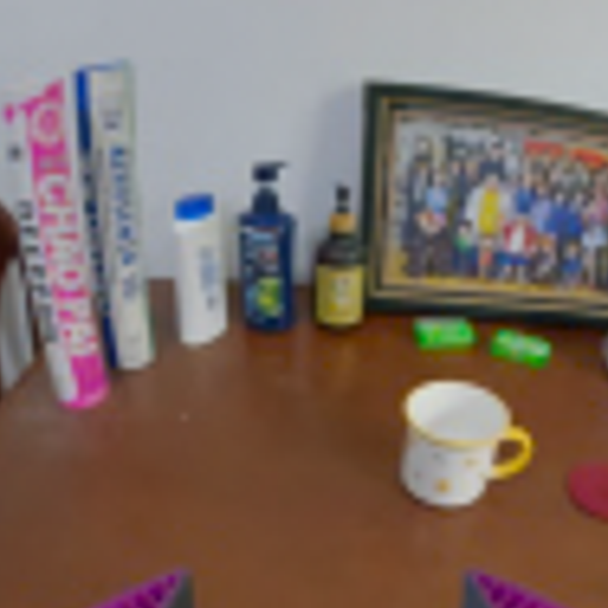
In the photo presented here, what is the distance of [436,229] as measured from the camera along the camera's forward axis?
81.8 cm

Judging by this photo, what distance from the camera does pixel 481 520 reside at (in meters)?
0.492

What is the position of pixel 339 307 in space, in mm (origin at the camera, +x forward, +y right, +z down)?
(781, 49, 4)

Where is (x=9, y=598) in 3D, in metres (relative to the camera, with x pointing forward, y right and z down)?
(0.396, -0.264, 0.248)

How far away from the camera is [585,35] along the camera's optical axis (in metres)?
0.726

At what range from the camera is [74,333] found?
0.602 meters

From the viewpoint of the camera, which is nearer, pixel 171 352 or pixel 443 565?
pixel 443 565

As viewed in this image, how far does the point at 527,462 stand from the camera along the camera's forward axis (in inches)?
22.15

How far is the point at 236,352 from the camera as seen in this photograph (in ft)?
2.478

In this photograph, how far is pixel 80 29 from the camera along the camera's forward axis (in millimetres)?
779

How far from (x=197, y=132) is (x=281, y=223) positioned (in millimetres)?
242

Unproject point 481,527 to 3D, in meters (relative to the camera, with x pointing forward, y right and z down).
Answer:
(0.485, 0.167, 0.208)

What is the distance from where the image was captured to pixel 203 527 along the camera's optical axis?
486 millimetres

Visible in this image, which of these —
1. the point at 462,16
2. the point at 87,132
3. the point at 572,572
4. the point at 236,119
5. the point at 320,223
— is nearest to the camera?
the point at 572,572

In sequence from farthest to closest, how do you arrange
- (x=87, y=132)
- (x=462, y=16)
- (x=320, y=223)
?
1. (x=320, y=223)
2. (x=462, y=16)
3. (x=87, y=132)

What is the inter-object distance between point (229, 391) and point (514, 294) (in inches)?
18.05

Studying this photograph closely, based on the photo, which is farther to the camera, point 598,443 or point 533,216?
point 533,216

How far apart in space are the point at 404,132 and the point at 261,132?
21.6 cm

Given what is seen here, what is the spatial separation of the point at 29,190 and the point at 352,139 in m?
0.491

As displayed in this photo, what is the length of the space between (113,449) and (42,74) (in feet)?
2.083

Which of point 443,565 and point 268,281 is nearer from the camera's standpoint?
point 443,565

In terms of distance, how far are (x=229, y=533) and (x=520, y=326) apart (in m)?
0.562

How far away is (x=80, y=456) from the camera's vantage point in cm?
56.7
